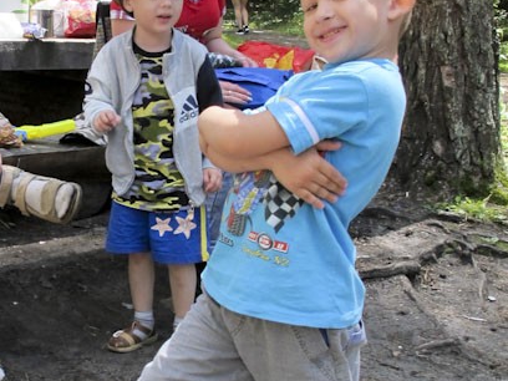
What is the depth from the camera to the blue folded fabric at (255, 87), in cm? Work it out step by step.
Edges: (215, 73), (292, 73)
Physical span parallel to the image plane: about 33.7 cm
Span in the image = 292 - 215 = 77 px
Focal length: about 830 px
Distance from the camera = focal length * physical span / span in the image = 830 * 33.7 / 77 = 363.3 cm
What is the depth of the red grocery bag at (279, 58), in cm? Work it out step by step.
Edges: (236, 48), (312, 61)
Physical span parallel to the image plane: about 39.9 cm
Span in the image = sqrt((312 - 236)^2 + (61 - 48)^2) = 77 px
Distance from the camera = focal length * physical span / span in the image = 830 * 39.9 / 77 = 430.1 cm
